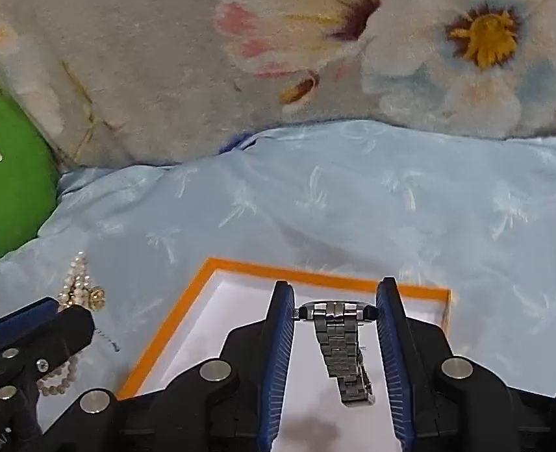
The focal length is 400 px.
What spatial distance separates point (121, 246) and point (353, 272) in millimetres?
251

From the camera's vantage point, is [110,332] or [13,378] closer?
[13,378]

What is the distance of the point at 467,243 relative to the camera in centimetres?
30.9

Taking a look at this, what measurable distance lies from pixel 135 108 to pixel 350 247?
317 millimetres

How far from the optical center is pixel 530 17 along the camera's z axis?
264 mm

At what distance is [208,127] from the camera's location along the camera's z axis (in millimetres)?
478

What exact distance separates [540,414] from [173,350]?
29.3 cm

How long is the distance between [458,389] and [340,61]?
1.169ft

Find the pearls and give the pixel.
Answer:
(80, 285)

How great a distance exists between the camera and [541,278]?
0.269 metres

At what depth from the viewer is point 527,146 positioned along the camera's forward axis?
1.127ft

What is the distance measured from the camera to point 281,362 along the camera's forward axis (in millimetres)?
92

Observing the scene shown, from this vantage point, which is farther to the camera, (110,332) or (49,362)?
(110,332)

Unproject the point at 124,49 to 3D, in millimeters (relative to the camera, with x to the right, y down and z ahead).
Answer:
(-182, -195, 405)

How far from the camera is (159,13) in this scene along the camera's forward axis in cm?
36.5

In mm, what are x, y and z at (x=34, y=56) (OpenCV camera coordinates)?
(-333, -213, 430)

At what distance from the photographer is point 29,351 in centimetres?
11.7

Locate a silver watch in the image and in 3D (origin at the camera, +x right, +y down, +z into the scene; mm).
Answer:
[344,342], at (20, 37, 123)

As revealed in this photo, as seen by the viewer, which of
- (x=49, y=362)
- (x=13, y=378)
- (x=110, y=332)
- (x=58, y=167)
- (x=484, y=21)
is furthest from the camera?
(x=58, y=167)
